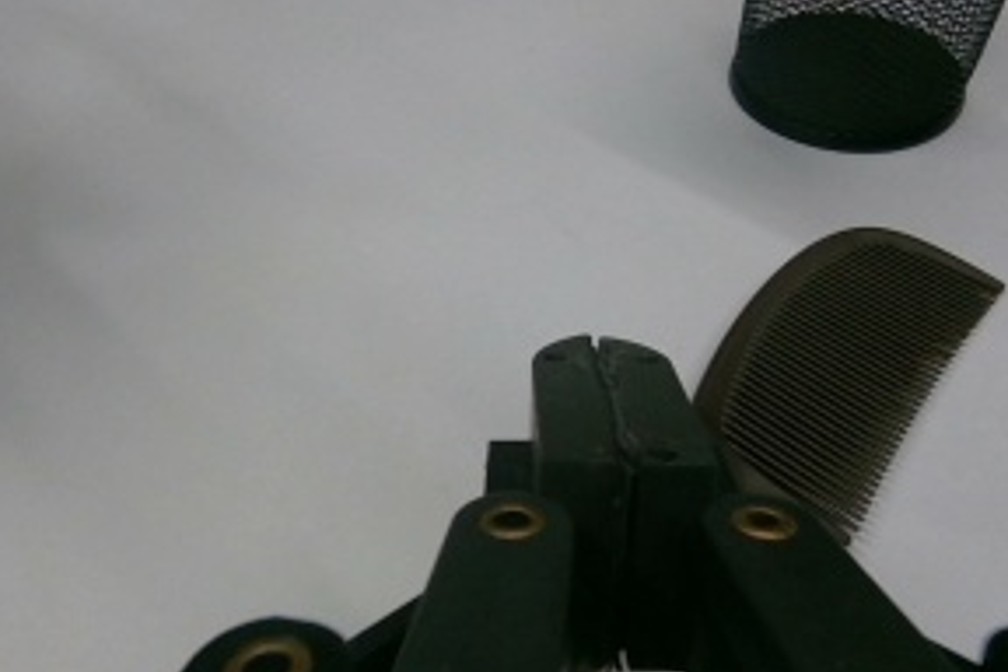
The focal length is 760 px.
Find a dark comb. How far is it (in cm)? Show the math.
Pixel: (845, 369)
Edge pixels: (747, 305), (918, 409)
Size in the image = sqrt((918 - 747)^2 + (409 - 305)^2) = 200 px
Real size: about 5.1 cm
Distance = focal length * real size / size in the image = 760 * 5.1 / 200 = 19.4 cm
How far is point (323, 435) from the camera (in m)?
0.202
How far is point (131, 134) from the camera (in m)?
0.293
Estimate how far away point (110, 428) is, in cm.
20.8
